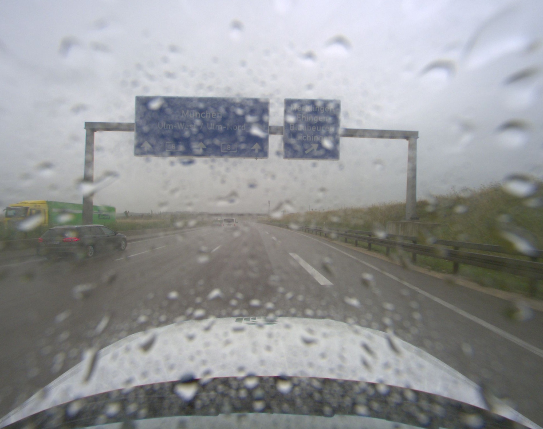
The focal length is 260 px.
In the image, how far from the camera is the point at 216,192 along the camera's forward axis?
17.8 meters

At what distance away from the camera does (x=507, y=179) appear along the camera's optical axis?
15.0 metres

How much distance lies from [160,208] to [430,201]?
67.4ft

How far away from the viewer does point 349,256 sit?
10.6 meters

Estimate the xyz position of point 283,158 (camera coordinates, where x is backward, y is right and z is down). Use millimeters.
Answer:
(-17788, 698, -3721)

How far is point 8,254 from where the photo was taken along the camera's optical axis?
7760 mm

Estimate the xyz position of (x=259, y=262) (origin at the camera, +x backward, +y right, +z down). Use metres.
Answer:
(-9.09, -0.47, 1.68)

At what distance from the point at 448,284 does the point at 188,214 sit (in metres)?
15.0

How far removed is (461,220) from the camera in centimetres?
1354

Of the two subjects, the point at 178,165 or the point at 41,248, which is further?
the point at 178,165

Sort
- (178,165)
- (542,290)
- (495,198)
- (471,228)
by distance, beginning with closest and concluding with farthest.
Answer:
(542,290) → (471,228) → (495,198) → (178,165)

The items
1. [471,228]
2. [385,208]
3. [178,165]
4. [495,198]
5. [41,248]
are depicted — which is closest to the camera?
[41,248]

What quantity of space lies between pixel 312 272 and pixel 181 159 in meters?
13.5

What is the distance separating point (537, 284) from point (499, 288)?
4.42ft

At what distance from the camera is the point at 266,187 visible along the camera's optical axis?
17.9 metres

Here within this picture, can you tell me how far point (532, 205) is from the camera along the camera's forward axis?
11127mm

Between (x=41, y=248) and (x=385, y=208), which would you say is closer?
(x=41, y=248)

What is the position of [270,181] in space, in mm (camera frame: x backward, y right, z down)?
(-17951, -147, -2264)

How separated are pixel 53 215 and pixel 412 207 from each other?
35256mm

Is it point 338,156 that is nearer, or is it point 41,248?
point 41,248

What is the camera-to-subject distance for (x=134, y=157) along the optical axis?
55.1 feet

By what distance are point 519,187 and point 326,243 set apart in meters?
9.93

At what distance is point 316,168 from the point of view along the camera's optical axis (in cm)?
1807
